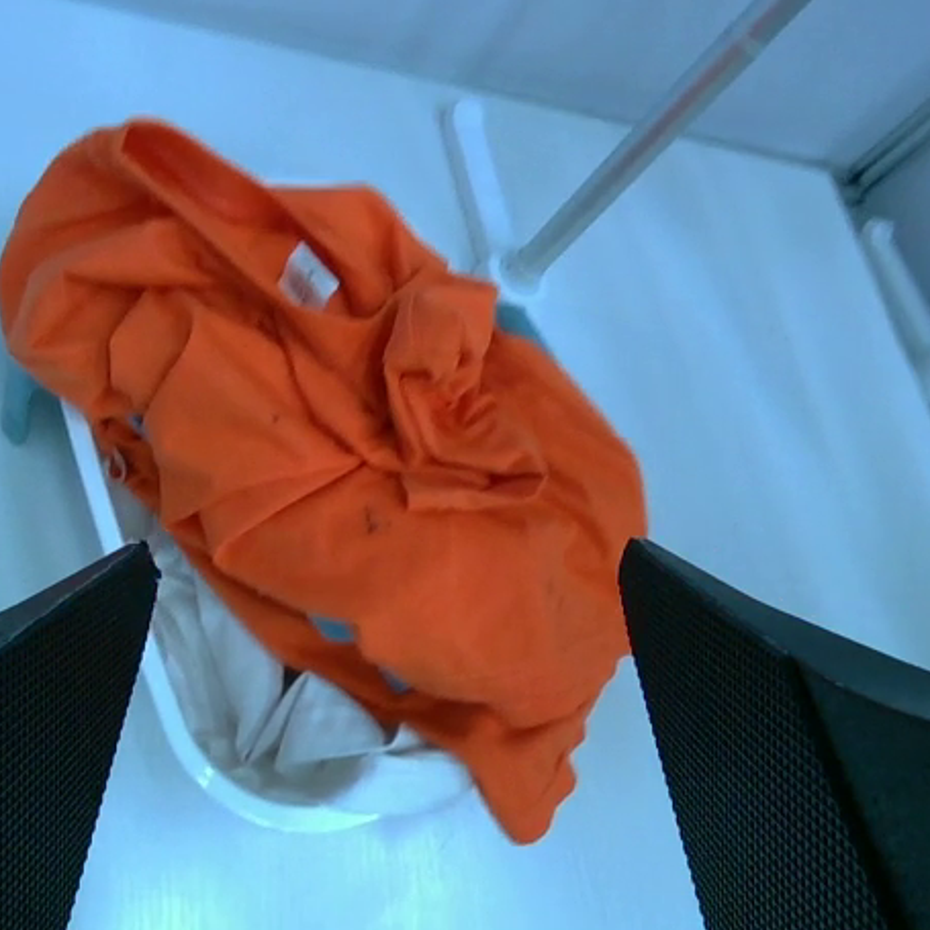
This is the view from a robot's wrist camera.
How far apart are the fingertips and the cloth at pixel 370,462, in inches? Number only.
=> 8.7
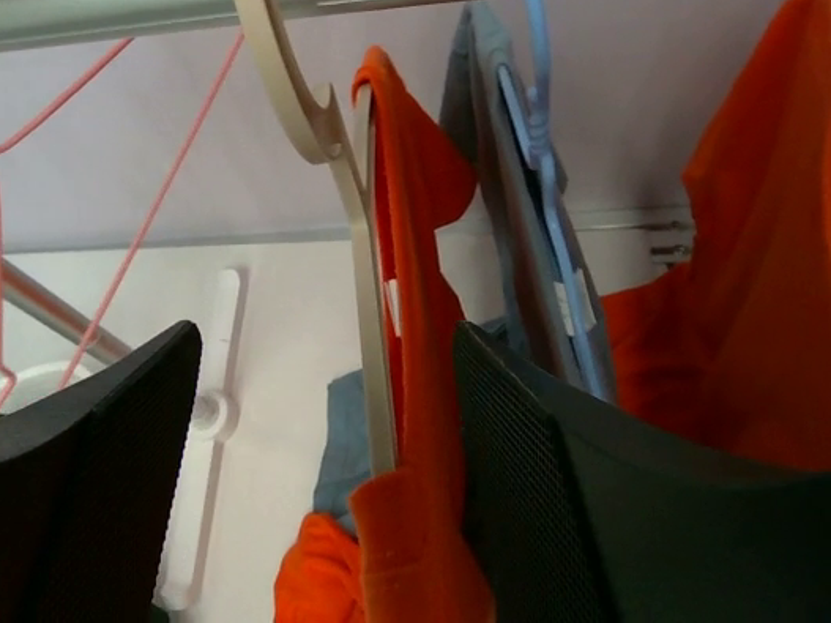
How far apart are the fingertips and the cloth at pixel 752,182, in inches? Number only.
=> 15.0
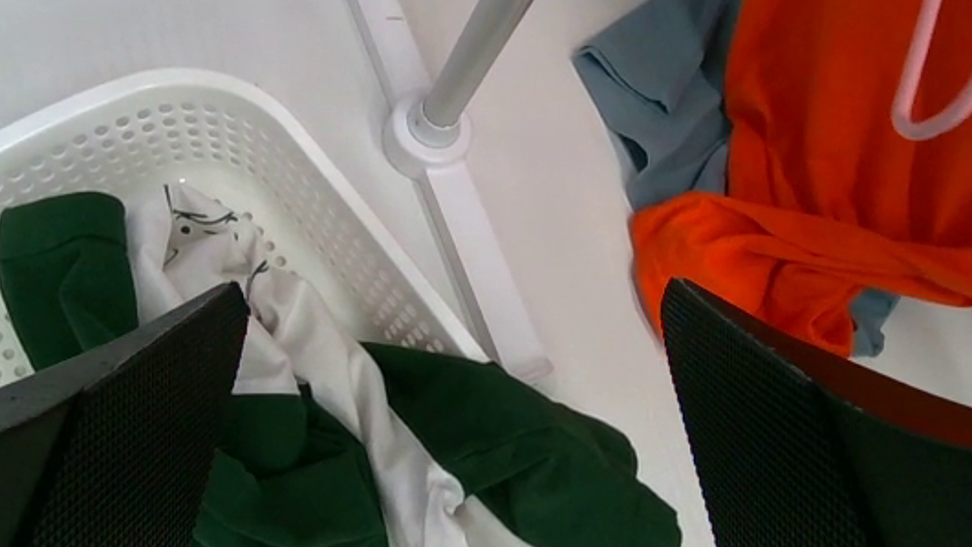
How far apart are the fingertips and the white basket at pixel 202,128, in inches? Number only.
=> 12.1
